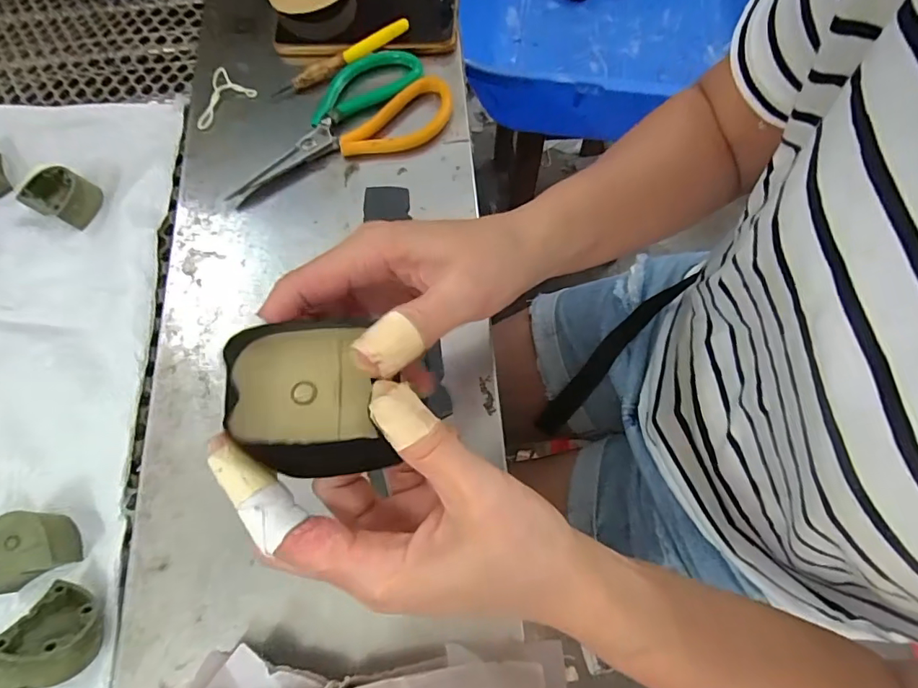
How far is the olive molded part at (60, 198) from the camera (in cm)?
39.6
